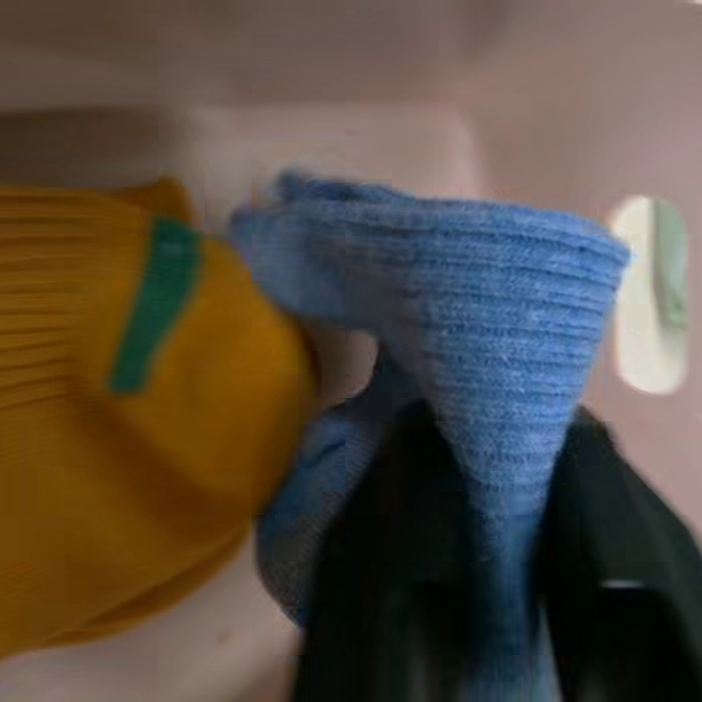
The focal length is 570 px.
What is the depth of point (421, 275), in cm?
6.3
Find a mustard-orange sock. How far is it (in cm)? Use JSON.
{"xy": [104, 439], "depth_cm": 10.5}
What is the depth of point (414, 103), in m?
0.176
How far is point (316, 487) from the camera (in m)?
0.123
